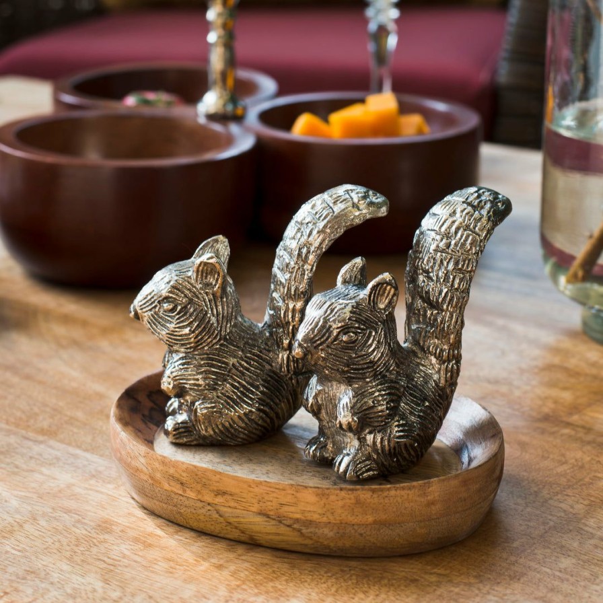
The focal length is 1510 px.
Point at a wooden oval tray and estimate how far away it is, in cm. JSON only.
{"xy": [305, 486], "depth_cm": 51.6}
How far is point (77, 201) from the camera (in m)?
0.725
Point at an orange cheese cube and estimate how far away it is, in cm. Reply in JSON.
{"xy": [350, 122], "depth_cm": 80.0}
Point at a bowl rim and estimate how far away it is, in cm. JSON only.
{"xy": [291, 99], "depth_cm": 86.3}
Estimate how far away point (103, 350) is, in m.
0.689
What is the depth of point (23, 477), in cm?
57.9
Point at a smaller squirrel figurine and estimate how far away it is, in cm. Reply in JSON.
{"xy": [369, 355], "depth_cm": 52.0}
